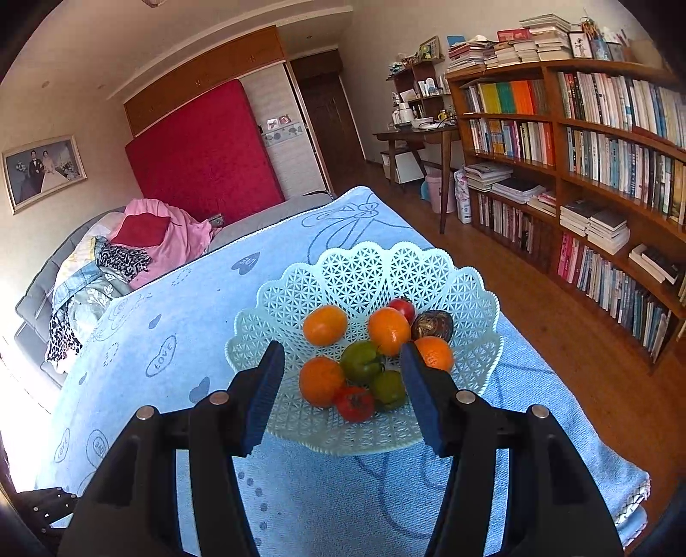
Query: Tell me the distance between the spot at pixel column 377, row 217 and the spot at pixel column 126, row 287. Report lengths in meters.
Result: 1.230 meters
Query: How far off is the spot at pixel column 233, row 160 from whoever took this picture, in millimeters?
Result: 2690 millimeters
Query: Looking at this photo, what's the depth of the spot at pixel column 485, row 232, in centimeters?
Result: 164.9 centimeters
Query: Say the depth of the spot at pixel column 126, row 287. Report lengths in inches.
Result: 38.4 inches
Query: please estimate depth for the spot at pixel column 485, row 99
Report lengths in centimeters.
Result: 111.1 centimeters
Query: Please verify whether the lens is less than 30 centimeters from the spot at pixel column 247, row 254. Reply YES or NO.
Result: NO
